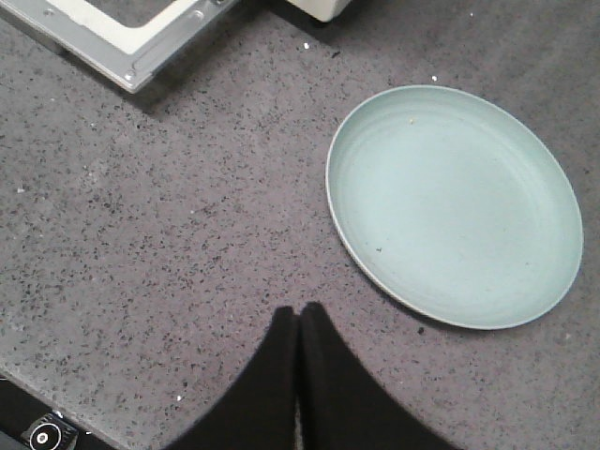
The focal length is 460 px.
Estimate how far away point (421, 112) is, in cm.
39.3
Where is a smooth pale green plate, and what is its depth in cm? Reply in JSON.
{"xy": [455, 210], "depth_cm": 36.4}
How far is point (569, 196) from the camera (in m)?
0.369
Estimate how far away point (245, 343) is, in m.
0.289
